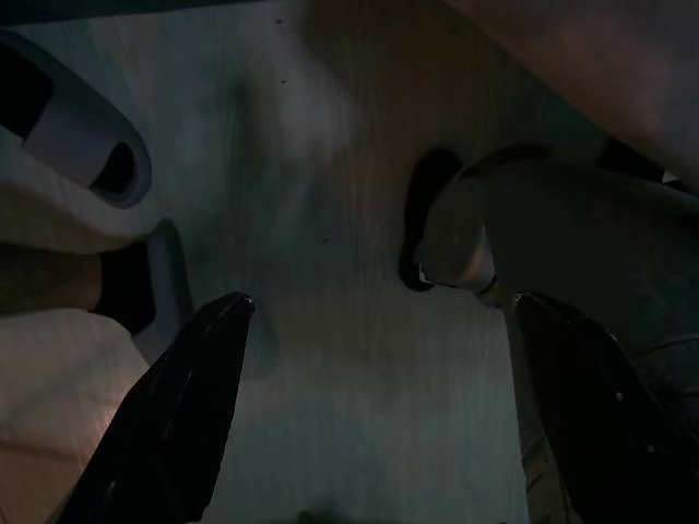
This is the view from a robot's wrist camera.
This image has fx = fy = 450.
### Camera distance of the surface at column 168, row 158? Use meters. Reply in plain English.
The surface at column 168, row 158 is at a depth of 0.604 m.

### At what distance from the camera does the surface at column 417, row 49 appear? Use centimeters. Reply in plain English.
The surface at column 417, row 49 sits 56.9 cm from the camera.

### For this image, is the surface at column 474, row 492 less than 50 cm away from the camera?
nope

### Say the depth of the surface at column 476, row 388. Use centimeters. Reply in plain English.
The depth of the surface at column 476, row 388 is 75.1 cm.

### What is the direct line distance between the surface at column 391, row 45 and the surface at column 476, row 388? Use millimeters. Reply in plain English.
The distance separating the surface at column 391, row 45 and the surface at column 476, row 388 is roughly 546 mm.

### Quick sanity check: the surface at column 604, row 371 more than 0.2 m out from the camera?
nope

